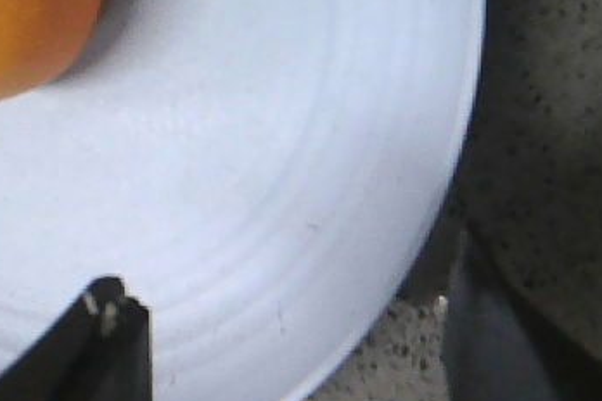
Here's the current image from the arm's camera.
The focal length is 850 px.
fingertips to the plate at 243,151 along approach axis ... 101 millimetres
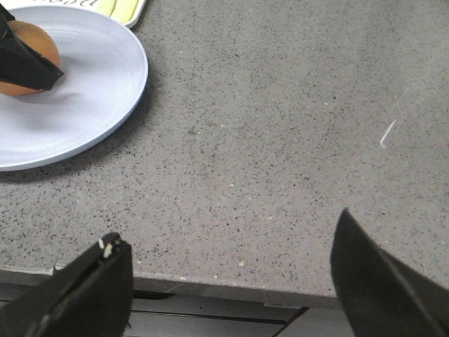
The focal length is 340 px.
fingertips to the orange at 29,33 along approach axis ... 240 millimetres
